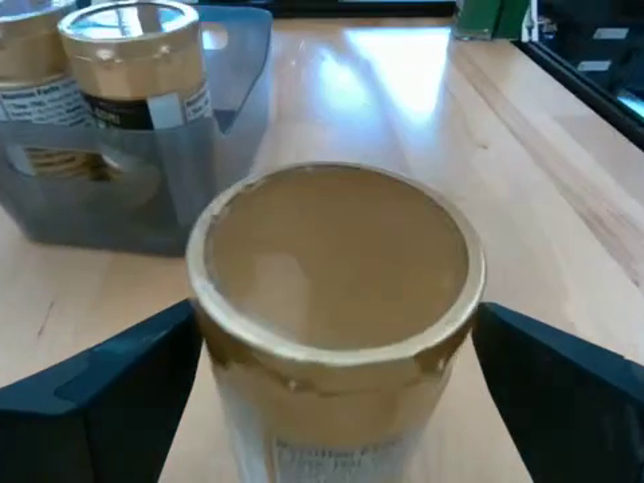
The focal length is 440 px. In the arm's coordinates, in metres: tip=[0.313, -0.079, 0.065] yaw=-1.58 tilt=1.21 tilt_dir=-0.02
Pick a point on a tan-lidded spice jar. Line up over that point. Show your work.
Tan-lidded spice jar: pixel (336, 282)
Where the gripper would land: (325, 458)
Gap right in the picture ≈ 0.001 m
Gap up in the picture ≈ 0.013 m
Picture right, in the arm's axes = (cos(yaw), sin(yaw)) = (cos(-1.58), sin(-1.58)) = (-0.009, -1.000)
Picture up, in the arm's axes = (-sin(yaw), cos(yaw)) = (1.000, -0.009)
Move = gap right · picture right + gap up · picture up = 0.001 · (-0.009, -1.000) + 0.013 · (1.000, -0.009) = (0.013, -0.001) m
Target = tip + move = (0.313, -0.079) + (0.013, -0.001) = (0.326, -0.080) m
Length of the move = √(0.013² + (-0.001)²) = 0.013 m
Lined up before the move (within 0.02 m)? 0.013 < 0.02, so yes
